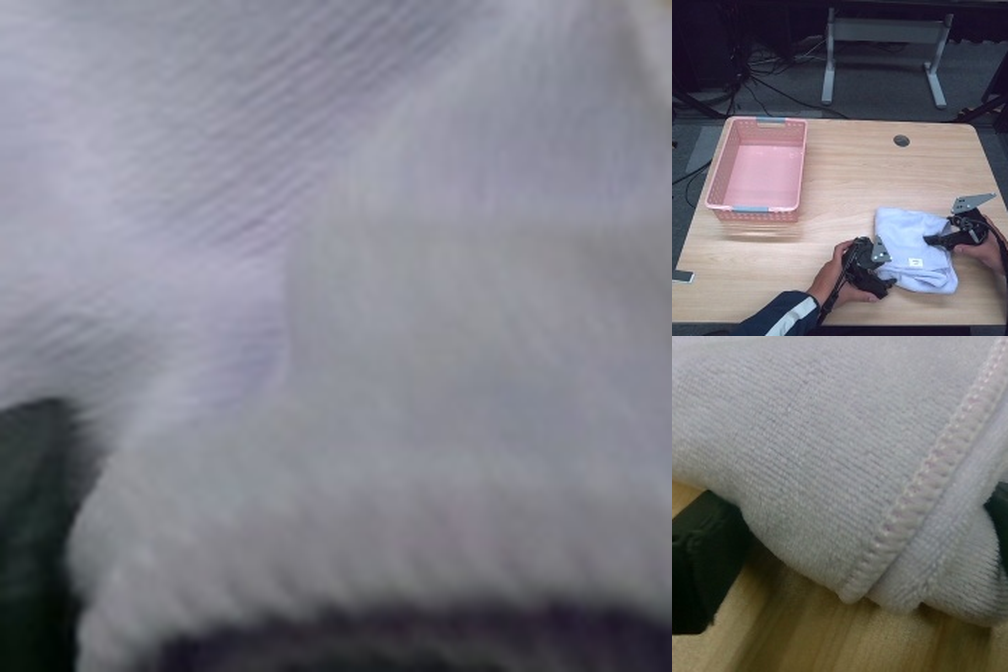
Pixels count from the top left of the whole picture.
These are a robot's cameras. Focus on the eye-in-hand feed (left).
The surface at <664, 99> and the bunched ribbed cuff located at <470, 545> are 5.5 centimeters apart.
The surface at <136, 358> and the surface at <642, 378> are 4.4 centimeters apart.
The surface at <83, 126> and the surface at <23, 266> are 1.7 centimeters apart.
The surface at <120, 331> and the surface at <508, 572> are 4.6 centimeters apart.
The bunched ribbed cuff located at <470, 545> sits 7.0 centimeters from the camera.
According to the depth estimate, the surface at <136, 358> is 10.1 centimeters from the camera.
